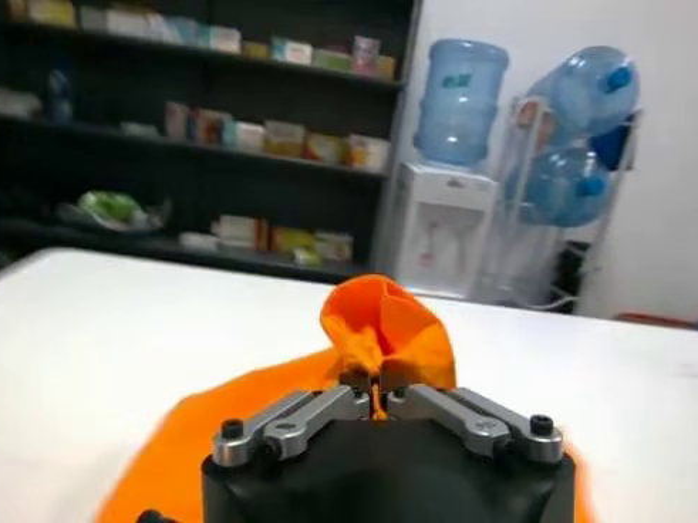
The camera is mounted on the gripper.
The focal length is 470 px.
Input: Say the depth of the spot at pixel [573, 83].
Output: roughly 1481 mm
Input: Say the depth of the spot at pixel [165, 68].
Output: roughly 1764 mm
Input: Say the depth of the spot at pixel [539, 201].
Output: roughly 1615 mm
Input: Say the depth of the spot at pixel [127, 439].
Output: roughly 325 mm
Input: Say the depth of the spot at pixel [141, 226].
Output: roughly 1673 mm
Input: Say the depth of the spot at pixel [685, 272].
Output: roughly 2089 mm
